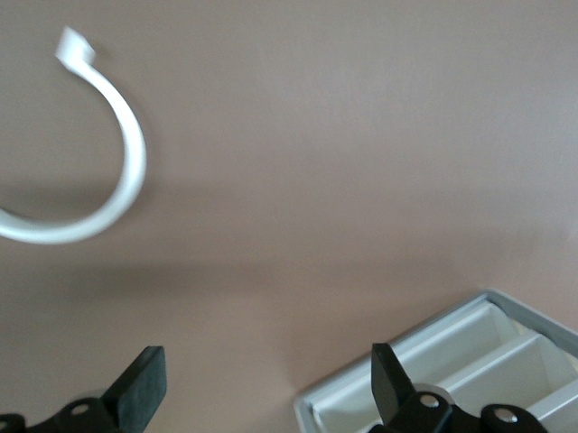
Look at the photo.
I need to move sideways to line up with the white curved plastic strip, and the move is 16.5 centimeters to the left.
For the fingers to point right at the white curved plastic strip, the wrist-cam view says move up.
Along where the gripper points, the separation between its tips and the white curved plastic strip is 13.3 centimeters.
